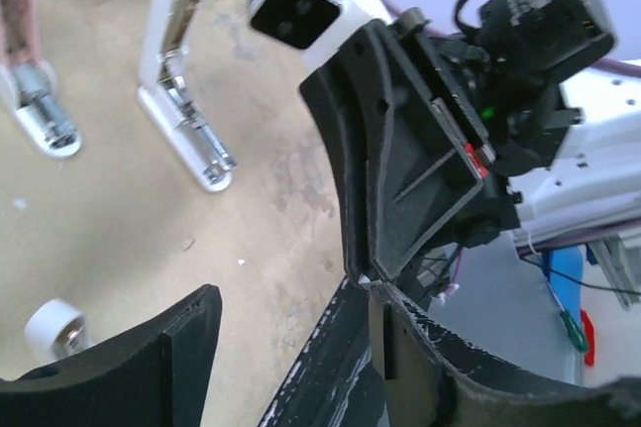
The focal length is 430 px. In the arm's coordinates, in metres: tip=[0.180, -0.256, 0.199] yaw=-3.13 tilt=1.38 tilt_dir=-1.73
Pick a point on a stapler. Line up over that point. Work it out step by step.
Stapler: at (23, 78)
Going straight down, the gripper lands at: (113, 360)
Gap right in the picture ≈ -0.100 m
Gap up in the picture ≈ 0.157 m
Picture right, in the arm's axes = (cos(yaw), sin(yaw)) = (cos(-3.13), sin(-3.13)) = (-1.000, -0.012)
Picture up, in the arm's axes = (-sin(yaw), cos(yaw)) = (0.012, -1.000)
Move = gap right × picture right + gap up × picture up = -0.100 × (-1.000, -0.012) + 0.157 × (0.012, -1.000) = (0.102, -0.156) m
Target = tip + move = (0.180, -0.256) + (0.102, -0.156) = (0.282, -0.412) m
Length of the move = √(0.102² + (-0.156)²) = 0.186 m
Lined up before moving (within 0.02 m)? 0.186 ≥ 0.02, so no
